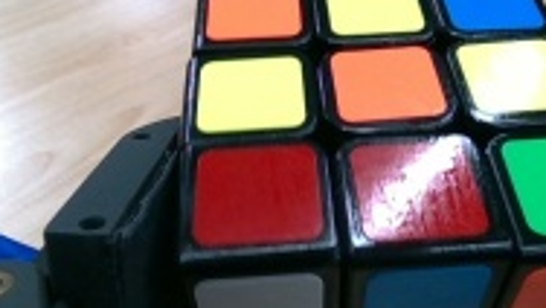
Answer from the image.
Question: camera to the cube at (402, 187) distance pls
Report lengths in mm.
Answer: 69 mm

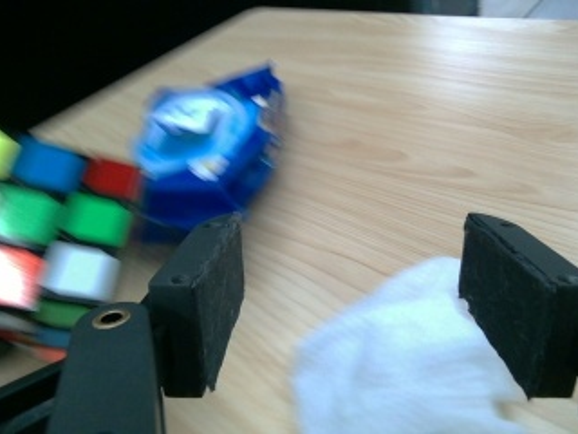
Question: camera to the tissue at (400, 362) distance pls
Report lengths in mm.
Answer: 173 mm

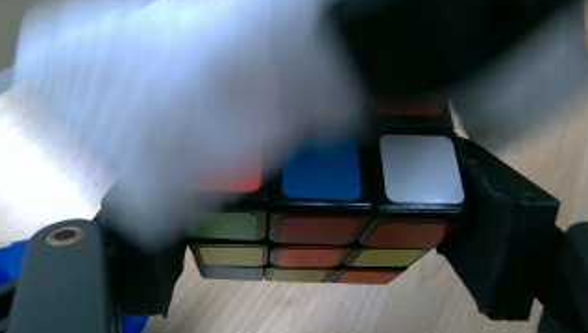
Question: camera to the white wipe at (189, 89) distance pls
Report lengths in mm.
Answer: 64 mm

